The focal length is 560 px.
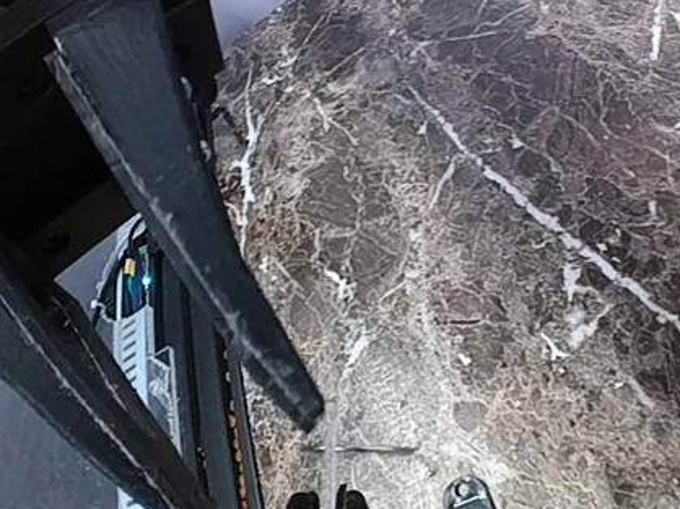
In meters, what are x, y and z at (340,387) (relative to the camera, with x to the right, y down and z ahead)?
(0.001, 0.074, 0.304)

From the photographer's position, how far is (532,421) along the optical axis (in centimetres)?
23.7

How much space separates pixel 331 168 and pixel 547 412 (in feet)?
0.760

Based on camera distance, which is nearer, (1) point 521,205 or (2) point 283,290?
(1) point 521,205

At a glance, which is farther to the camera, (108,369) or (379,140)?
(379,140)

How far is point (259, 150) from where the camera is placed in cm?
45.5

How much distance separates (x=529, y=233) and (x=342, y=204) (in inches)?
5.26

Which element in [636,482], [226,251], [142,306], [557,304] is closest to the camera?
[226,251]

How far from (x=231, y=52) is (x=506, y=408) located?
0.489 meters

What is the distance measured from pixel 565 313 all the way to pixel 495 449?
7.2 cm

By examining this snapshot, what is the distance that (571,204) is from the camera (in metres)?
0.276

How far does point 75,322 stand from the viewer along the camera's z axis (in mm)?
111

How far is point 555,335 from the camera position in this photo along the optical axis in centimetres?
25.0

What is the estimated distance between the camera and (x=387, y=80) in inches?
16.00

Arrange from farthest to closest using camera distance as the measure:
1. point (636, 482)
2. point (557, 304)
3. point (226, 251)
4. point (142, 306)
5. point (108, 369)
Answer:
point (142, 306), point (557, 304), point (636, 482), point (108, 369), point (226, 251)

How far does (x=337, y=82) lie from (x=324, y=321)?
0.691ft

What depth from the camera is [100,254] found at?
0.531 m

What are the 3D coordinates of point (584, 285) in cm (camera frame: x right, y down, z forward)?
(11.8, 1.6, 25.3)

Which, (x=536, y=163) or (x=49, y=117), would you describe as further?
(x=536, y=163)

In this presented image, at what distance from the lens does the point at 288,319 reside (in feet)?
1.147

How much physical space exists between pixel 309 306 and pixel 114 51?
0.270 meters

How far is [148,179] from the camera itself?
0.081 metres

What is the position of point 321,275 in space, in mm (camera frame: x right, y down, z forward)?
(-12, 13, 351)
